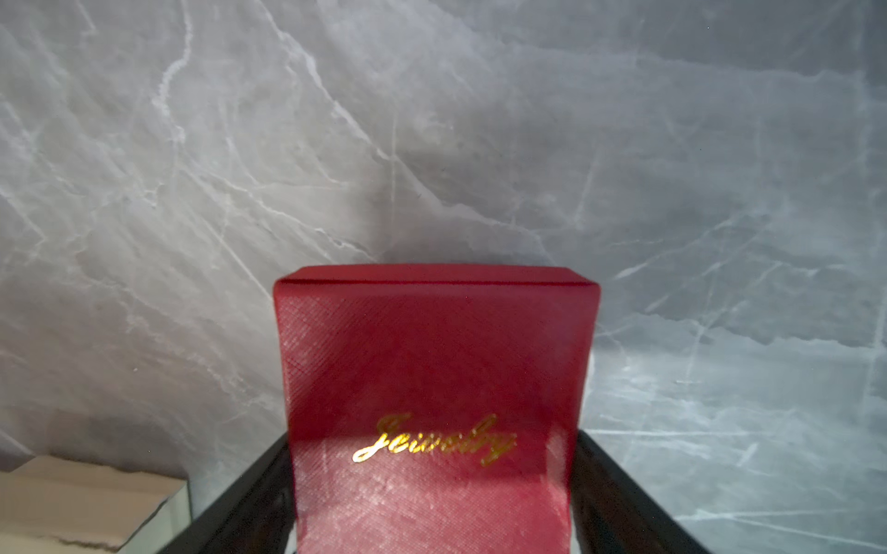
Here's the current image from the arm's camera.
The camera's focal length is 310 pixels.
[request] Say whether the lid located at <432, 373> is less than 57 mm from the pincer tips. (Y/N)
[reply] Y
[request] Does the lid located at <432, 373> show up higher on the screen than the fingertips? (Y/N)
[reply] Y
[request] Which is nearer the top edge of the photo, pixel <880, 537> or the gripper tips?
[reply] the gripper tips
